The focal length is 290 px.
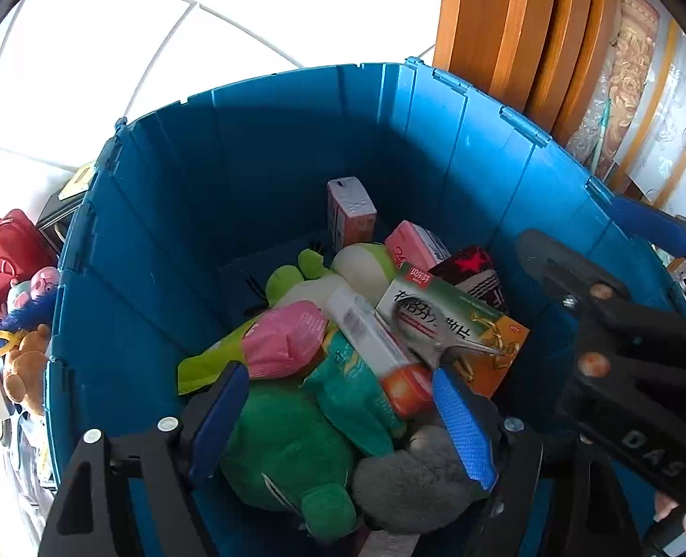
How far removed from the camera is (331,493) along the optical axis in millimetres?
146

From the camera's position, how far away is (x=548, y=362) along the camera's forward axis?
25.8cm

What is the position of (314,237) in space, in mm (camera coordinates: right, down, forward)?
(-51, -74, 507)

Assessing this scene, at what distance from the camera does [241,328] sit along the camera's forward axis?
0.726 ft

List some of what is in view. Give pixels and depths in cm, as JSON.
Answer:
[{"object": "deep blue container", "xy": [255, 161], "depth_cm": 35.9}, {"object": "grey plush", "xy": [414, 483], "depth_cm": 15.9}, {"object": "green plush", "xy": [288, 455], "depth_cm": 15.5}, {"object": "pink packet", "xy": [288, 339], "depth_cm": 19.5}]

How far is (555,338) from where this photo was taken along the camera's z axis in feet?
0.803

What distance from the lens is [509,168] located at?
0.818ft

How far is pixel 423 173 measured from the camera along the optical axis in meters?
0.383

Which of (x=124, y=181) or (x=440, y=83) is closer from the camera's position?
(x=124, y=181)

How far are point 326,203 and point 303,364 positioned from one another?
332mm

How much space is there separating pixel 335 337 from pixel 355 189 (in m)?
0.263

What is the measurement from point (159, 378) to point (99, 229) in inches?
4.35

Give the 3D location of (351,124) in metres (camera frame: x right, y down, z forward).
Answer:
(0.013, -0.226, 0.378)

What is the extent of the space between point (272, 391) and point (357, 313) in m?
0.107

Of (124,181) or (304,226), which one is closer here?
(124,181)

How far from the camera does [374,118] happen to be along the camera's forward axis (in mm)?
385

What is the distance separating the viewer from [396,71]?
331 mm

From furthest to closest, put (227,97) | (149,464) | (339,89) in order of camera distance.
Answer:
(339,89) > (227,97) > (149,464)
